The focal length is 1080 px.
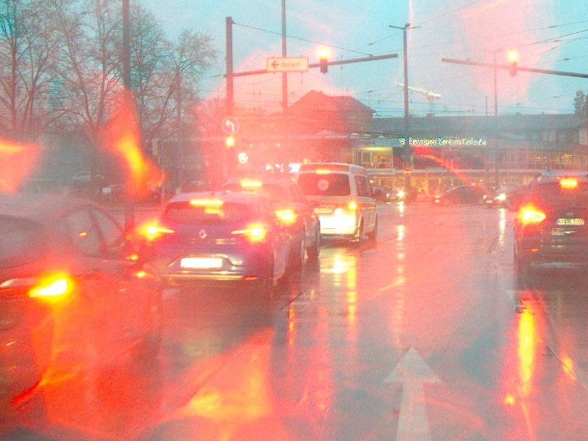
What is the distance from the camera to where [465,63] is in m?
38.9

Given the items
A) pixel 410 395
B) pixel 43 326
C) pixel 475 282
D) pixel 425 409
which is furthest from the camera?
pixel 475 282

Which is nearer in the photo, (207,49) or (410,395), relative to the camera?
(410,395)

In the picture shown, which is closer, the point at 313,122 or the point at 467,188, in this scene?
the point at 467,188

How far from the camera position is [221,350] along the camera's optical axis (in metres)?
14.4

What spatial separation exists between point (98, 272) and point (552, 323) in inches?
505

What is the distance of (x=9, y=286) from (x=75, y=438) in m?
0.99

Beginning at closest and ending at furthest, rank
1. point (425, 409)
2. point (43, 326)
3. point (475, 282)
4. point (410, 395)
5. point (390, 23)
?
point (43, 326) → point (425, 409) → point (410, 395) → point (475, 282) → point (390, 23)

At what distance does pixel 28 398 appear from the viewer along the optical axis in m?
7.04

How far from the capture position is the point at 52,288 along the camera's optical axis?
23.4 feet

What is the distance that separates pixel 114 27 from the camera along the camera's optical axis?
127 feet

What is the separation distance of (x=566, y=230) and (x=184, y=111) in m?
22.6

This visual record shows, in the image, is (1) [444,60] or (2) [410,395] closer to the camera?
(2) [410,395]

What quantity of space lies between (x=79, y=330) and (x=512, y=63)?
3315 centimetres

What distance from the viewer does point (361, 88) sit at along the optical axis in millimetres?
39307

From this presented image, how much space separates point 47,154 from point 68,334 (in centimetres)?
110

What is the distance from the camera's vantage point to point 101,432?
7.14 metres

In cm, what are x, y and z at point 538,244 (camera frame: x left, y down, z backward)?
(-434, 42, -1895)

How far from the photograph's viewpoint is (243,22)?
39044mm

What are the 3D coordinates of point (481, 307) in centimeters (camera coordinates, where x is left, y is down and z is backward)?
(-335, 149, -1922)

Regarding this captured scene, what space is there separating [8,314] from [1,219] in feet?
1.92

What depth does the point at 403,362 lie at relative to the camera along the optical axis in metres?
9.76

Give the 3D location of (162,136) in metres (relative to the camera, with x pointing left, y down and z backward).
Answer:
(4.61, -2.85, -39.34)
